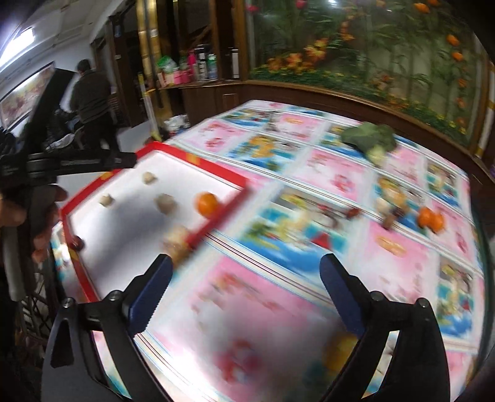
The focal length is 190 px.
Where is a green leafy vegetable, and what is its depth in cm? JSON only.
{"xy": [370, 140], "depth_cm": 30.5}
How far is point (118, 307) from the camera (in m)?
0.06
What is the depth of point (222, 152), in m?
0.36
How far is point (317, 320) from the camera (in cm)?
14.4
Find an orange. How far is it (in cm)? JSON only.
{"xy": [206, 203], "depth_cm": 22.7}
